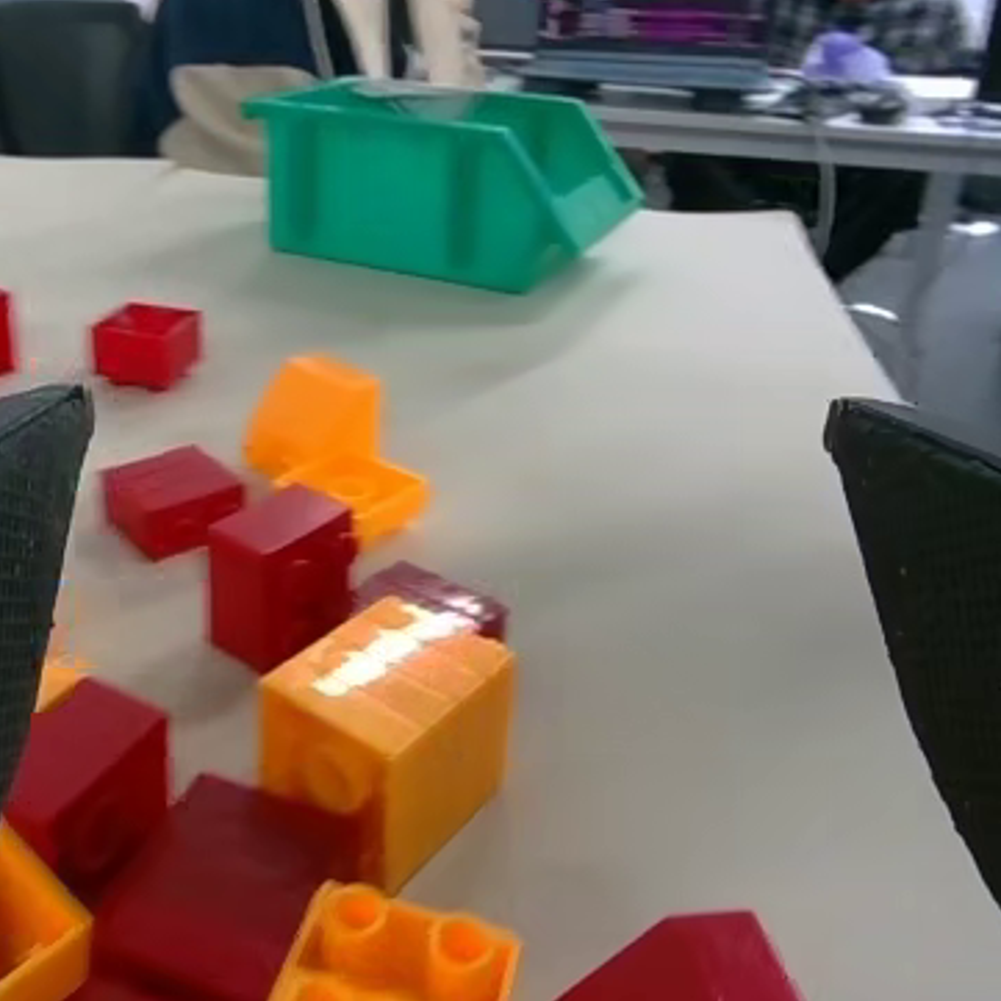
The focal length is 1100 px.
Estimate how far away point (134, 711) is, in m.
0.199
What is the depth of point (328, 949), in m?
0.163
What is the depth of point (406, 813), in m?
0.199
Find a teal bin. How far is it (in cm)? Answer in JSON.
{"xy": [439, 178], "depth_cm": 57.0}
